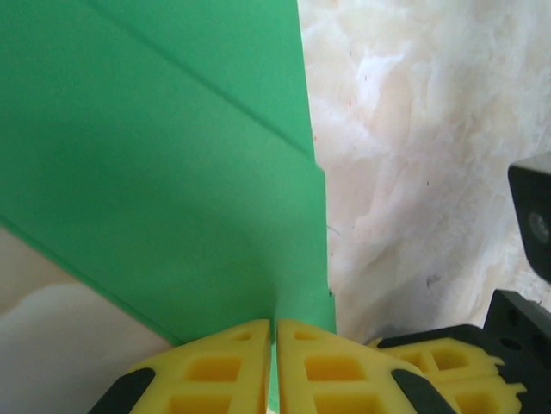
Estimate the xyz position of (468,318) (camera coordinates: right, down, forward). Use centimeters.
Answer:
(12.1, 6.6, 20.5)

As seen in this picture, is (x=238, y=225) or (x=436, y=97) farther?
(x=436, y=97)

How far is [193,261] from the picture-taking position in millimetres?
74

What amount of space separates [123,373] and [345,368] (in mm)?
47

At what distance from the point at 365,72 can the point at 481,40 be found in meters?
0.071

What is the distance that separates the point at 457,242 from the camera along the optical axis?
0.164 meters

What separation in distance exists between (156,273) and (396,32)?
0.092 meters

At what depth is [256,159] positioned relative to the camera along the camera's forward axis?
7.8 centimetres

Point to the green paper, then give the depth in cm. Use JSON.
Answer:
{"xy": [172, 172], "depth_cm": 6.7}

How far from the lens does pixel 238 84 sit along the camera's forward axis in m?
0.070

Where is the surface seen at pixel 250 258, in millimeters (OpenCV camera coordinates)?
(-5, 12, 84)

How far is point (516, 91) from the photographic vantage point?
16.3 centimetres

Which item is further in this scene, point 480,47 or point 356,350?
point 480,47

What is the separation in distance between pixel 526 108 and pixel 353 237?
141mm

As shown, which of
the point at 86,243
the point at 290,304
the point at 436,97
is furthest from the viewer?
the point at 436,97

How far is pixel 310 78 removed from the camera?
0.268 feet

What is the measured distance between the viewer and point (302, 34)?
3.04 inches

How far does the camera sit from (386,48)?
0.315ft
